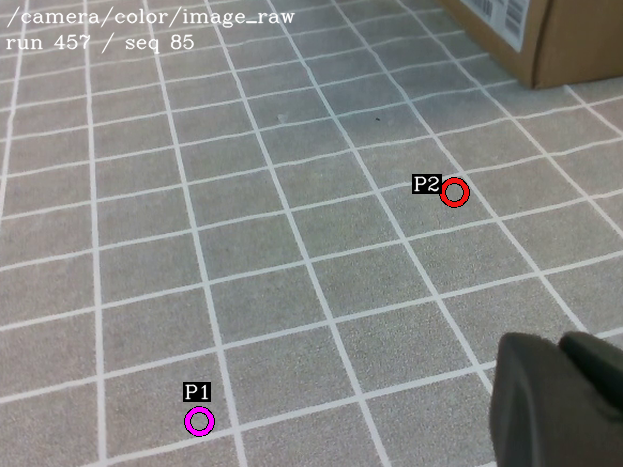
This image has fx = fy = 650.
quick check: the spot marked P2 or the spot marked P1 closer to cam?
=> The spot marked P1
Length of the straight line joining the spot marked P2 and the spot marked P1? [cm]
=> 17.5 cm
